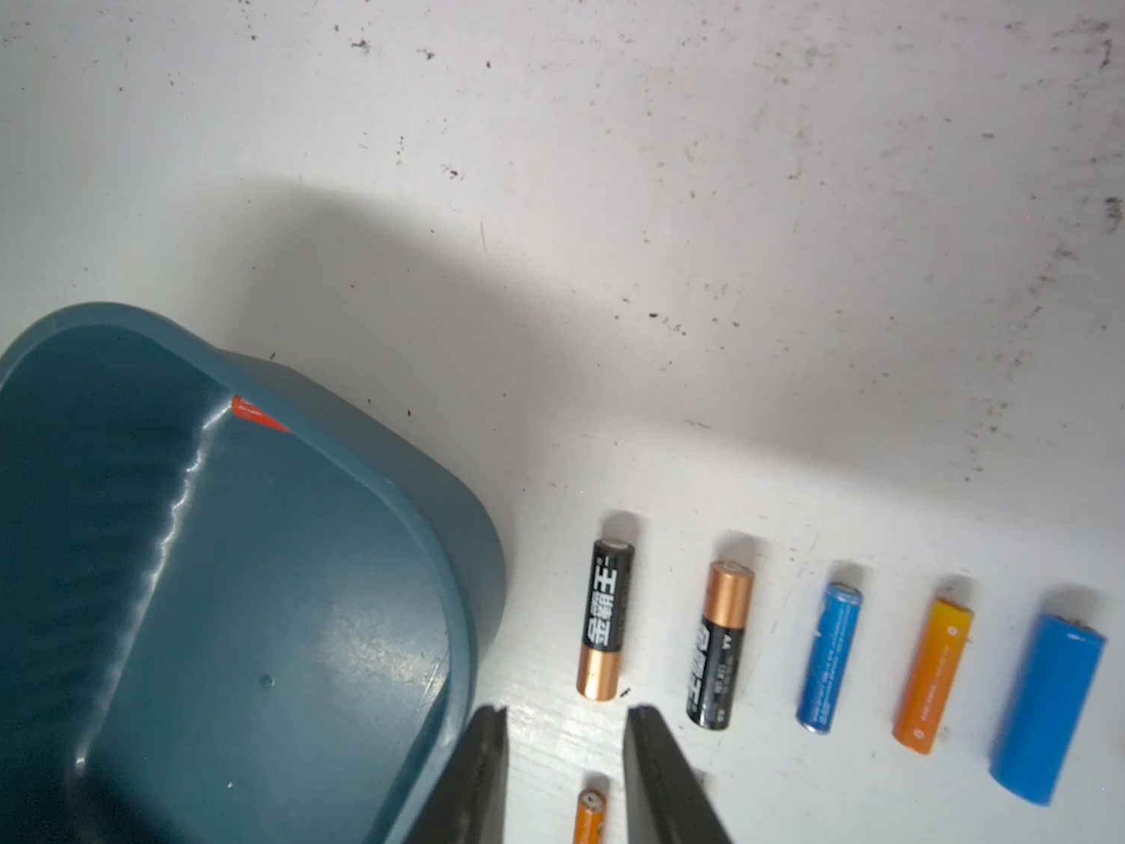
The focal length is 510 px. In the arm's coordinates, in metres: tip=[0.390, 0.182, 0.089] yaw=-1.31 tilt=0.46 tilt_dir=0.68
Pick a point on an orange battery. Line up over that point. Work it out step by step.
Orange battery: pixel (951, 620)
Where the gripper would land: (598, 605)
Gap right in the picture ~ 0.103 m
Gap up in the picture ~ 0.002 m
Picture right, in the arm's axes = (cos(yaw), sin(yaw)) = (cos(-1.31), sin(-1.31)) = (0.258, -0.966)
Picture up, in the arm's axes = (-sin(yaw), cos(yaw)) = (0.966, 0.258)
Move = gap right * picture right + gap up * picture up = 0.103 * (0.258, -0.966) + 0.002 * (0.966, 0.258) = (0.029, -0.099) m
Goal = tip + move = (0.390, 0.182) + (0.029, -0.099) = (0.419, 0.083) m
Length of the move = sqrt(0.029**2 + (-0.099)**2) = 0.103 m
Lined up before the move (within 0.02 m)? 0.103 >= 0.02, so no
